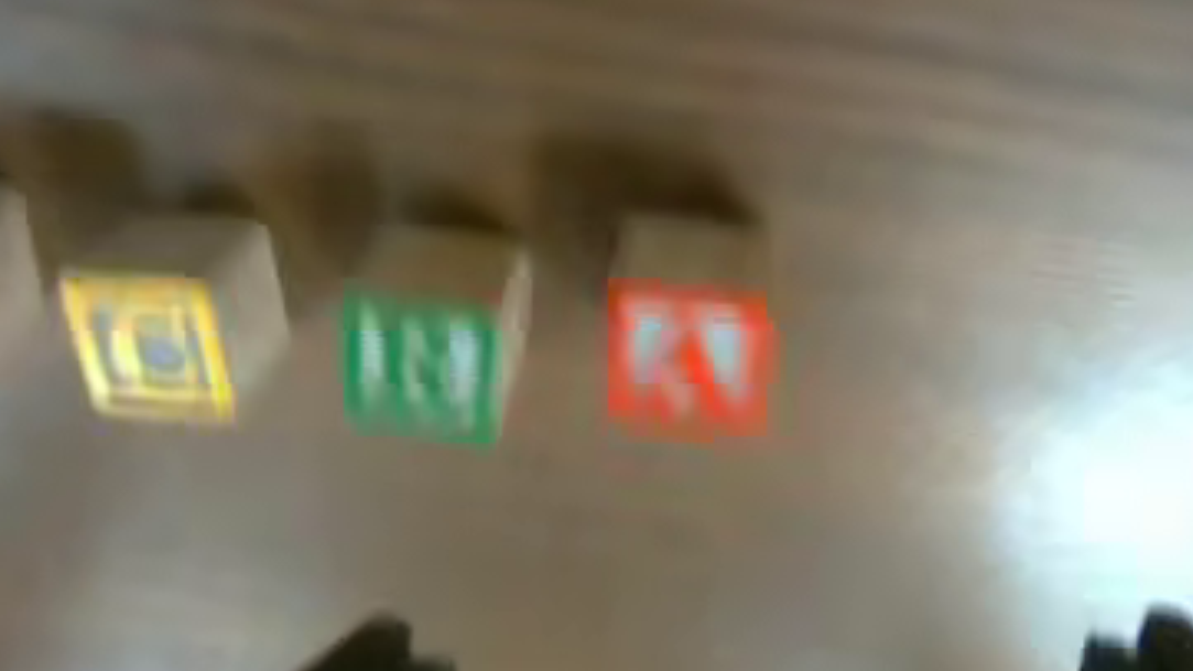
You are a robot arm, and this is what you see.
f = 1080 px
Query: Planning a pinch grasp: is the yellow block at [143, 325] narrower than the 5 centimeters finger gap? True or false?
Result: true
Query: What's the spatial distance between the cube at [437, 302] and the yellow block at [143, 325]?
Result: 5.7 centimeters
